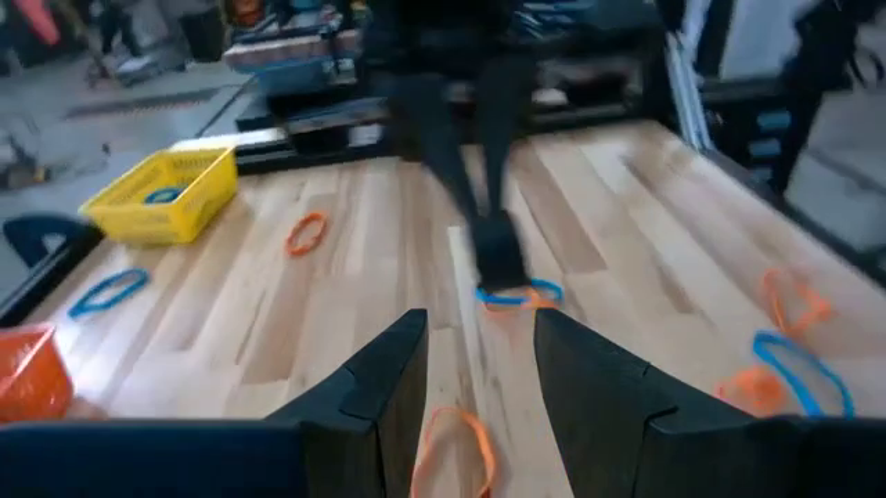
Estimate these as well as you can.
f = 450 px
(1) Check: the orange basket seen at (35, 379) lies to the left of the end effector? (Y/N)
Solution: Y
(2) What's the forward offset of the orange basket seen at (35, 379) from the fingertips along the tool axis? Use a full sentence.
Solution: Measured along the approach axis, the fingertips are short of the orange basket seen at (35, 379) by 15.4 centimeters.
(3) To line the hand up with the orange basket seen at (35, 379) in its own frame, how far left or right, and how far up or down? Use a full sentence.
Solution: The sideways and vertical offset from the gripper's axis to the orange basket seen at (35, 379) is 28.7 centimeters left and 12.7 centimeters down.
